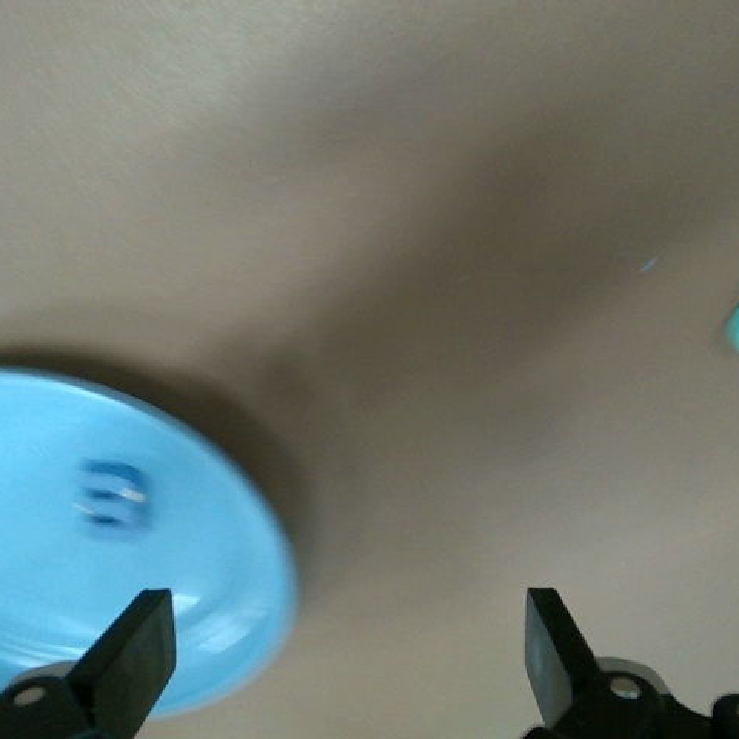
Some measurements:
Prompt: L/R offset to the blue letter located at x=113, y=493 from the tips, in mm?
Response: The left/right displacement of the blue letter located at x=113, y=493 relative to the tool tip is 104 mm left.

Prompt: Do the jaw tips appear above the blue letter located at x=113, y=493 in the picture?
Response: No.

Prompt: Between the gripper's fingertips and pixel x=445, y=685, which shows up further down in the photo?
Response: Pixel x=445, y=685 is further down in the photo.

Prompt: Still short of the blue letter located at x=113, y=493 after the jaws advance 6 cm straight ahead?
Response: yes

